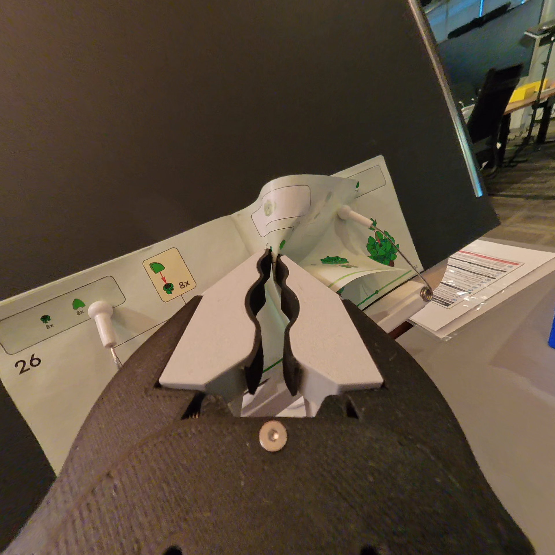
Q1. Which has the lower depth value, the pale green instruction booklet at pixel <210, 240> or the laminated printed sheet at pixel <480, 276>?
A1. pale green instruction booklet

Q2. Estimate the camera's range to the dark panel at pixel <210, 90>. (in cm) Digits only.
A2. 14.5

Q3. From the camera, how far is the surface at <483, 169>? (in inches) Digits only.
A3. 81.3

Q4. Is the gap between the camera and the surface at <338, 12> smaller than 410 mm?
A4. Yes.

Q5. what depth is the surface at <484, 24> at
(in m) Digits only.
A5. 3.857

